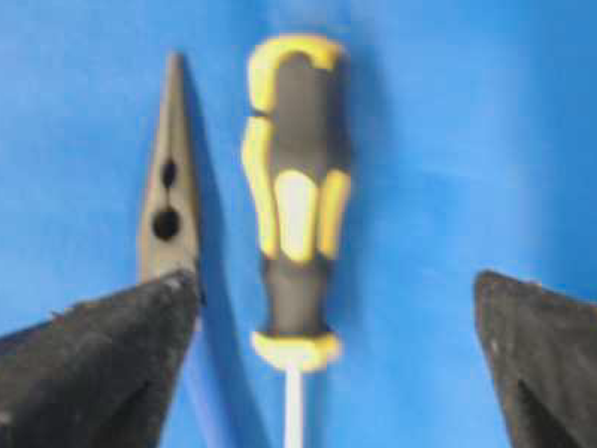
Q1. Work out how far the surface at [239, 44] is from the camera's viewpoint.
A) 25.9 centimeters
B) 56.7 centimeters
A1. A

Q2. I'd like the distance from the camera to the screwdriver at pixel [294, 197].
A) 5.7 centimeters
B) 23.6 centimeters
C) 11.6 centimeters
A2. B

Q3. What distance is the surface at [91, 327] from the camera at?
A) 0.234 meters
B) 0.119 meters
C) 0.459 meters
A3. B

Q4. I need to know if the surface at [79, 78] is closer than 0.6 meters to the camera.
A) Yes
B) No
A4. A

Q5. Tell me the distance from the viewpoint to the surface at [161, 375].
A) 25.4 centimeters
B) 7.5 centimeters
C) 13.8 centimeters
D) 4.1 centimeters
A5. C

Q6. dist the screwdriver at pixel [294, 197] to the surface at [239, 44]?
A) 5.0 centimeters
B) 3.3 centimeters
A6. A

